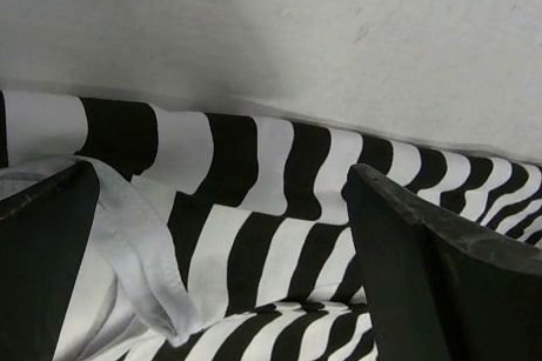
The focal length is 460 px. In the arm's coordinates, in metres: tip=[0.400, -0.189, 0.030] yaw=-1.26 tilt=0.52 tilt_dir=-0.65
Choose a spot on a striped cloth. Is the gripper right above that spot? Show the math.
Striped cloth: pixel (245, 188)
Where the gripper would land: (205, 154)
Error right in the picture ≈ 0.015 m
Error up in the picture ≈ -0.023 m
Picture right, in the arm's axes = (cos(yaw), sin(yaw)) = (cos(-1.26), sin(-1.26)) = (0.306, -0.952)
Picture up, in the arm's axes = (-sin(yaw), cos(yaw)) = (0.952, 0.306)
Move = error right · picture right + error up · picture up = 0.015 · (0.306, -0.952) + (-0.023) · (0.952, 0.306) = (-0.017, -0.021) m
New position = tip + move = (0.400, -0.189) + (-0.017, -0.021) = (0.383, -0.210) m
Length of the move = √((-0.017)² + (-0.021)²) = 0.027 m
Lined up (within 0.02 m)? 0.027 ≥ 0.02, so no
